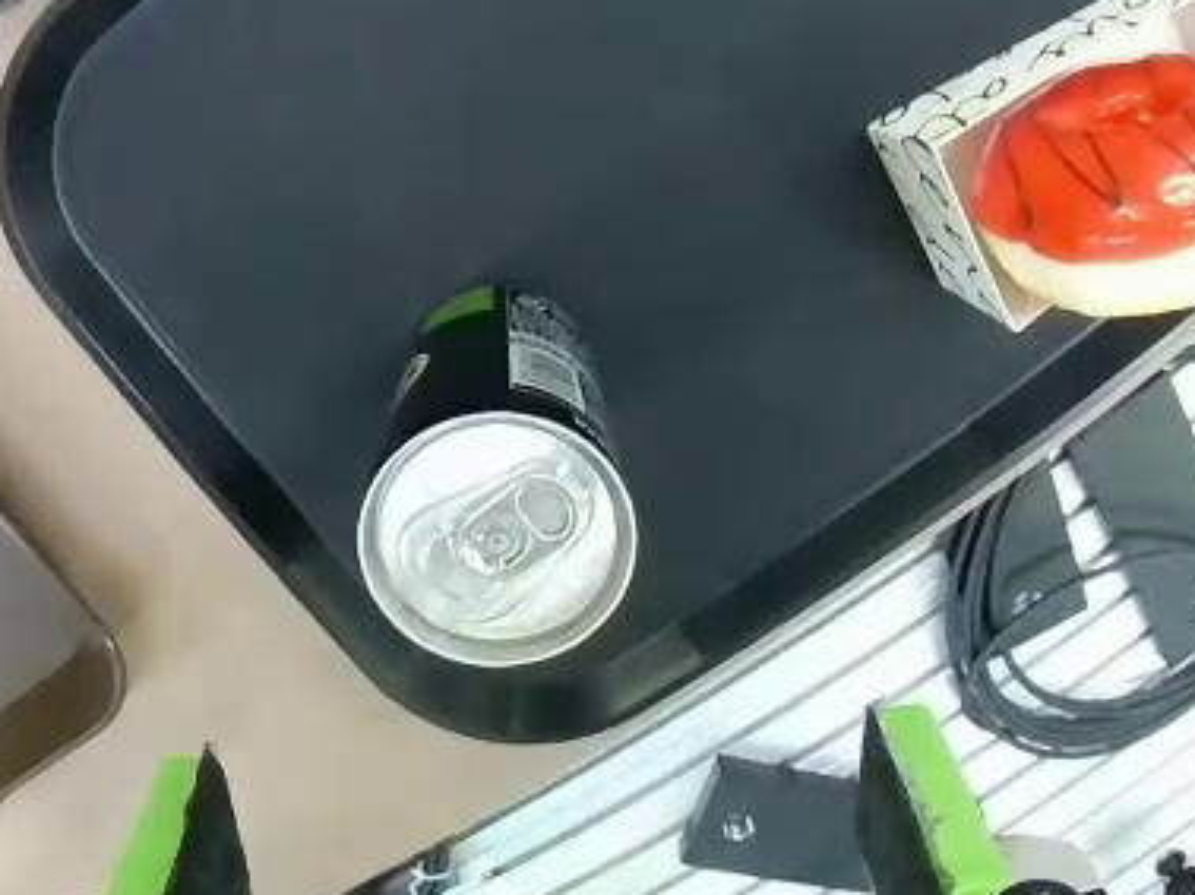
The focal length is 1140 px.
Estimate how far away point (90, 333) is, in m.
0.311
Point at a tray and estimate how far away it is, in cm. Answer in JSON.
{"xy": [551, 11], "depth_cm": 28.8}
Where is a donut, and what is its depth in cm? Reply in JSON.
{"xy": [1155, 178], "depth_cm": 21.6}
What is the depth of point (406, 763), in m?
0.375
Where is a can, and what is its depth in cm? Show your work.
Location: (494, 523)
Edges: (385, 443), (633, 520)
Size in the image = sqrt((633 - 385)**2 + (520 - 443)**2) = 260 px
Actual size ~ 4.9 cm
Distance = focal length * actual size / size in the image = 1140 * 4.9 / 260 = 21.5 cm
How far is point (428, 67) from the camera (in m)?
0.294
